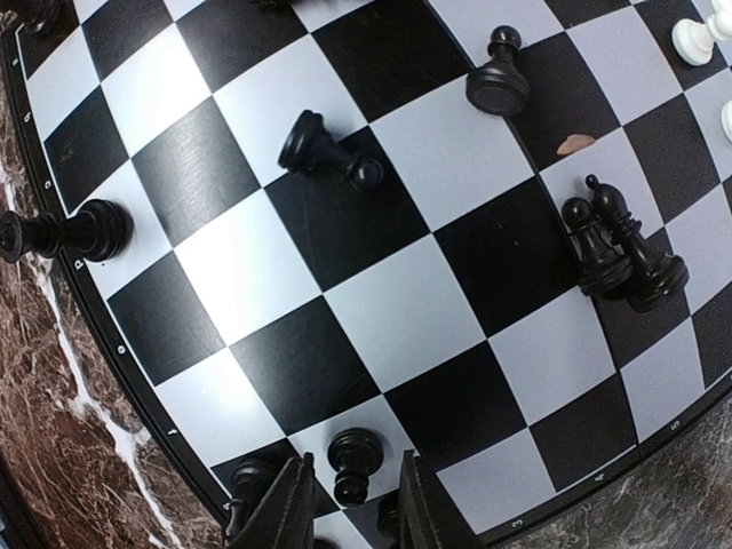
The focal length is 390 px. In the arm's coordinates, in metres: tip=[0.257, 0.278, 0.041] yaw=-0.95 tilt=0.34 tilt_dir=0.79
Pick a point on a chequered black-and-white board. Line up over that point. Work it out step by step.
Chequered black-and-white board: at (278, 309)
Spot straight below the gripper: (356, 474)
Error right in the image ≈ -0.021 m
Error up in the image ≈ 0.042 m
Image right, in the arm's axes = (cos(yaw), sin(yaw)) = (cos(-0.95), sin(-0.95)) = (0.582, -0.813)
Image up, in the arm's axes = (-sin(yaw), cos(yaw)) = (0.813, 0.582)
Move = error right · image right + error up · image up = -0.021 · (0.582, -0.813) + 0.042 · (0.813, 0.582) = (0.022, 0.042) m
Goal = tip + move = (0.257, 0.278) + (0.022, 0.042) = (0.279, 0.320) m
Length of the move = √(0.022² + 0.042²) = 0.047 m
Lined up to begin with (within 0.02 m)? 0.047 ≥ 0.02, so no
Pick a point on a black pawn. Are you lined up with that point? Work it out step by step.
Black pawn: at (311, 148)
Spot straight below the gripper: (356, 474)
Error right in the image ≈ -0.009 m
Error up in the image ≈ 0.080 m
Image right, in the arm's axes = (cos(yaw), sin(yaw)) = (cos(-0.95), sin(-0.95)) = (0.582, -0.813)
Image up, in the arm's axes = (-sin(yaw), cos(yaw)) = (0.813, 0.582)
Move = error right · image right + error up · image up = -0.009 · (0.582, -0.813) + 0.080 · (0.813, 0.582) = (0.060, 0.054) m
Goal = tip + move = (0.257, 0.278) + (0.060, 0.054) = (0.317, 0.332) m
Length of the move = √(0.060² + 0.054²) = 0.081 m
Lined up (within 0.02 m)? 0.081 ≥ 0.02, so no
